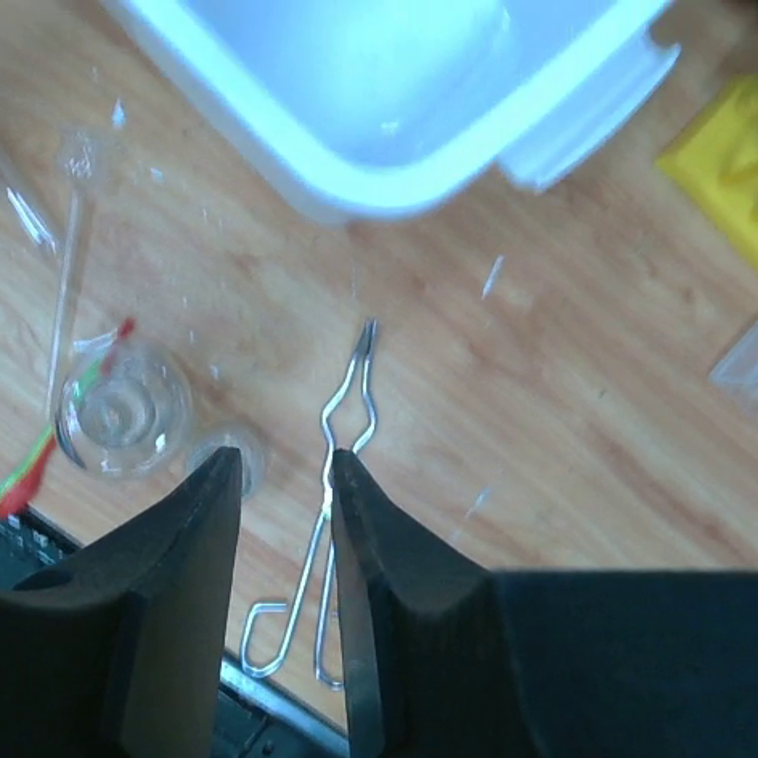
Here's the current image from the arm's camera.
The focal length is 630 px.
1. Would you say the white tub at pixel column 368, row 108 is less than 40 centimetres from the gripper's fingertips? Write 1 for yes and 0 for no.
1
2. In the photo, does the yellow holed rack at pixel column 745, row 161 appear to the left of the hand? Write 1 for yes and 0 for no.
0
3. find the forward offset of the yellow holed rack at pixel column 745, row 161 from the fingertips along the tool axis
11.1 inches.
